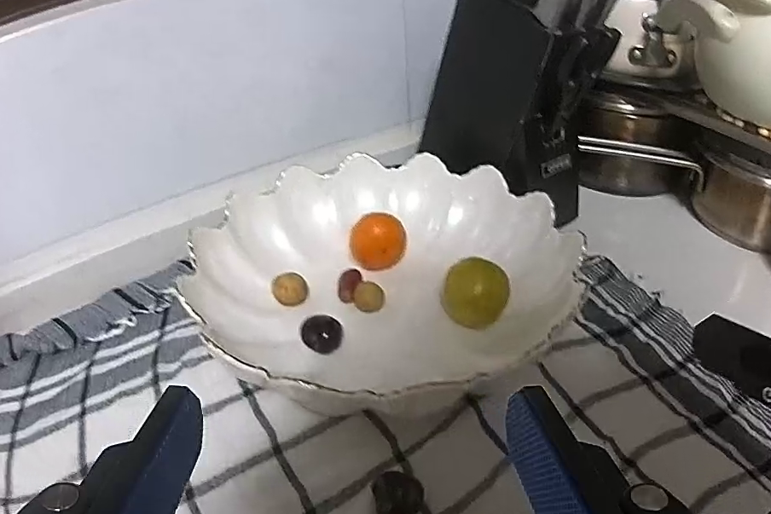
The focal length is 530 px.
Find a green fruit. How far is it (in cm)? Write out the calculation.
Position in the image: (476, 292)
Endpoints: (458, 325), (490, 261)
Size in pixels = sqrt((490 - 458)**2 + (325 - 261)**2) = 72 px
True size ~ 5.0 cm
Depth = focal length * true size / size in pixels = 530 * 5.0 / 72 = 36.8 cm
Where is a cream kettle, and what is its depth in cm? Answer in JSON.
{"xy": [766, 62], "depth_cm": 32.2}
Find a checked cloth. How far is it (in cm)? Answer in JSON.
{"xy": [20, 446], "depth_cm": 30.4}
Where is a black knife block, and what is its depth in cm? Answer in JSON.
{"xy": [501, 88], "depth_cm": 41.2}
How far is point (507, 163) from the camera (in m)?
0.440
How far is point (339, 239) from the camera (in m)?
0.462
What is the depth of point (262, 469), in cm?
29.3
